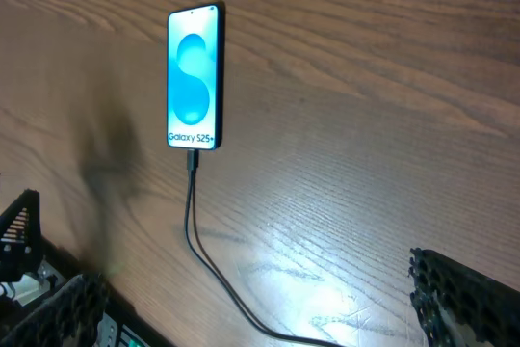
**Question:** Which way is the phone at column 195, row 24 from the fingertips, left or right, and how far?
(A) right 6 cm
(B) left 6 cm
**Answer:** (B)

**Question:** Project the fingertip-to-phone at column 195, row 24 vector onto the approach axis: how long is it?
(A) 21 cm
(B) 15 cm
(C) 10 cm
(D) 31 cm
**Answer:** (D)

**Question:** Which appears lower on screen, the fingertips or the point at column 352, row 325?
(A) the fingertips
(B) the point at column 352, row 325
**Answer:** (B)

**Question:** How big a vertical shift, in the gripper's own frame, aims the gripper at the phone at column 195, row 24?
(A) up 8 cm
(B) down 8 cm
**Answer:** (A)

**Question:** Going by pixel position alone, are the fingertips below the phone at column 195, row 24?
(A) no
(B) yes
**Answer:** (B)

